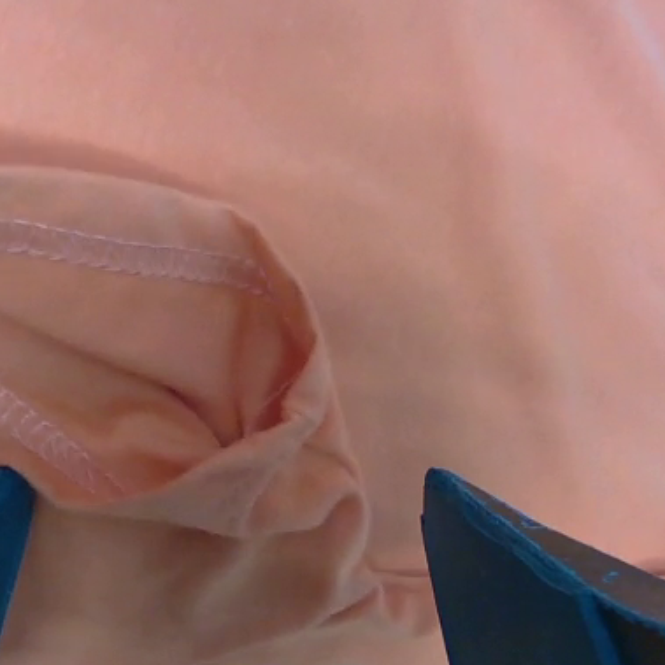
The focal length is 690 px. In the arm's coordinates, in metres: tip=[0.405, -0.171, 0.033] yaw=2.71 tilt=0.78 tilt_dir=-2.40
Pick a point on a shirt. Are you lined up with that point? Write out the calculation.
Shirt: pixel (220, 432)
Going straight down, the gripper lands at: (204, 466)
Error right in the image ≈ 0.006 m
Error up in the image ≈ 0.006 m
Image right, in the arm's axes = (cos(yaw), sin(yaw)) = (cos(2.71), sin(2.71)) = (-0.908, 0.418)
Image up, in the arm's axes = (-sin(yaw), cos(yaw)) = (-0.418, -0.908)
Move = error right × image right + error up × image up = 0.006 × (-0.908, 0.418) + 0.006 × (-0.418, -0.908) = (-0.008, -0.003) m
Target = tip + move = (0.405, -0.171) + (-0.008, -0.003) = (0.397, -0.174) m
Length of the move = √((-0.008)² + (-0.003)²) = 0.009 m
Lined up (within 0.02 m)? 0.009 < 0.02, so yes
